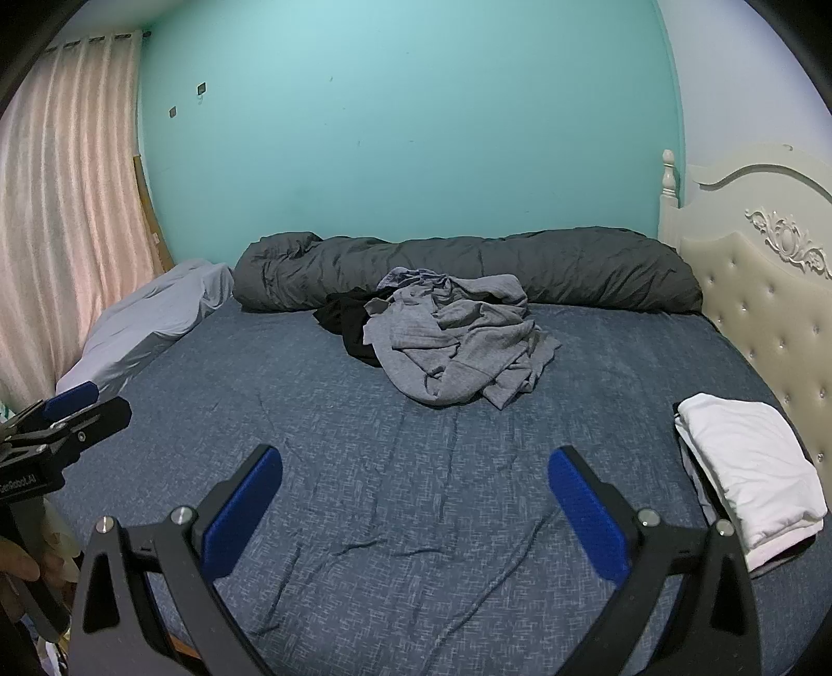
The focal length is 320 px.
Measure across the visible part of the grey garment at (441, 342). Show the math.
Real span ≈ 51.1 cm
Endpoints: (364, 342), (558, 342)
Span in pixels = 558 - 364 = 194 px
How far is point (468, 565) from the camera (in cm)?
37.6
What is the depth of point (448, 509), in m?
0.453
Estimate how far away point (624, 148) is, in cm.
85.8
